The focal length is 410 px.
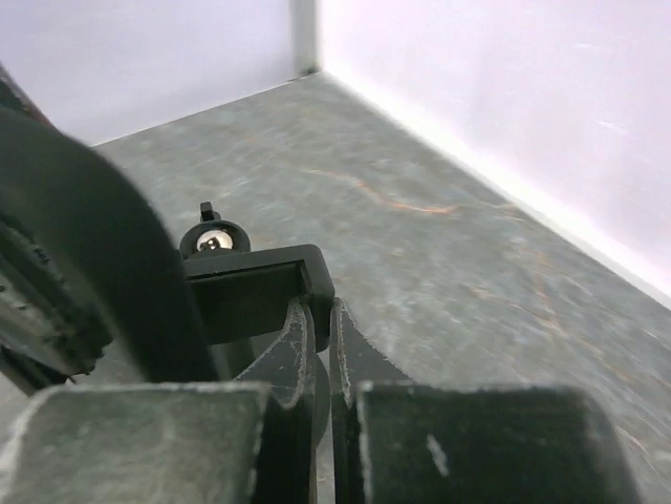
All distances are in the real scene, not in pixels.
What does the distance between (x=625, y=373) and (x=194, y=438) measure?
37.6 centimetres

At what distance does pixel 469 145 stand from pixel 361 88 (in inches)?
8.13

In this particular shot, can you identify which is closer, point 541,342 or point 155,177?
point 541,342

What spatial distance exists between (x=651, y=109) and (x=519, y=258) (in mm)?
159

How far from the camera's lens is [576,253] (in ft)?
1.30

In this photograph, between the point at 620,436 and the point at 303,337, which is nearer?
the point at 303,337

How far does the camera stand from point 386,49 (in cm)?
54.7

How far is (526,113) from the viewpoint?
1.388 ft

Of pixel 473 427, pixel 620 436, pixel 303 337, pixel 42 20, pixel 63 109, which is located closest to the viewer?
pixel 473 427

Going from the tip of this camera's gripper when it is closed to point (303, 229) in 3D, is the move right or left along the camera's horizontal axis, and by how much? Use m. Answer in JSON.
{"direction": "left", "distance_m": 0.028}

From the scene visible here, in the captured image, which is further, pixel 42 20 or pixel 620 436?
pixel 42 20

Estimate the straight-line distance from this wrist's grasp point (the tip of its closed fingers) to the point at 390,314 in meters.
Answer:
0.21

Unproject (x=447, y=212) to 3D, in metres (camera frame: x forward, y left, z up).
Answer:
(0.431, -0.119, 0.042)

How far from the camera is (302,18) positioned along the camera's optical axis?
63.3 centimetres

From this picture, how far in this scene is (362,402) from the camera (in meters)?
0.04

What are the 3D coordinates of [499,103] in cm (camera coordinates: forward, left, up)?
(44.4, -18.1, 16.3)

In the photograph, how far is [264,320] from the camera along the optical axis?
6.15 inches

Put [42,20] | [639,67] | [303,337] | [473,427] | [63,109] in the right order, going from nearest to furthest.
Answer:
[473,427], [303,337], [639,67], [42,20], [63,109]

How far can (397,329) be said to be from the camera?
338mm

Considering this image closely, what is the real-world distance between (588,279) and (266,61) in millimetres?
558

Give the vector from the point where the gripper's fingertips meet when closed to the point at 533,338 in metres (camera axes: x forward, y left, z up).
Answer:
(0.184, -0.165, -0.049)

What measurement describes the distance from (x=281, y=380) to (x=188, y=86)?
63.0 centimetres

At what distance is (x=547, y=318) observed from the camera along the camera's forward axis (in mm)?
345

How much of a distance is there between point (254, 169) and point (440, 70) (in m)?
0.25

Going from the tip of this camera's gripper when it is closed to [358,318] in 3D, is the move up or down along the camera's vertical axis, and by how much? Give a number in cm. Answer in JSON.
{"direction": "down", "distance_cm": 3.4}

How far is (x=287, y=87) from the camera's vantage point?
610 mm

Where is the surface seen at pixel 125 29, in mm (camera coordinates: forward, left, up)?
(516, 265, 283)
